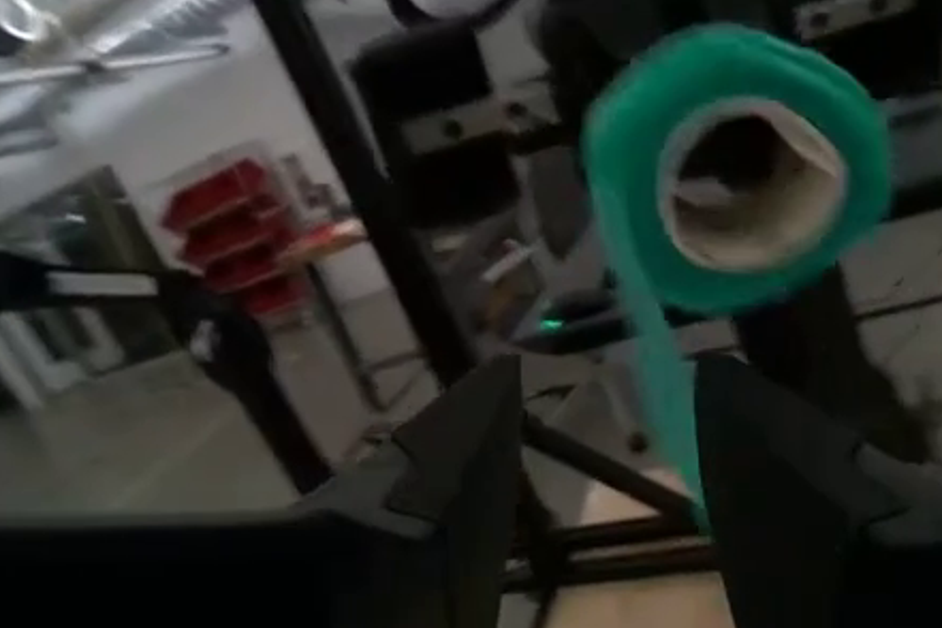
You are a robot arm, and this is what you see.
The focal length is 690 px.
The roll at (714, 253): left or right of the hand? right
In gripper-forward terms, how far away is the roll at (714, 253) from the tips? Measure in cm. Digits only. 2.4
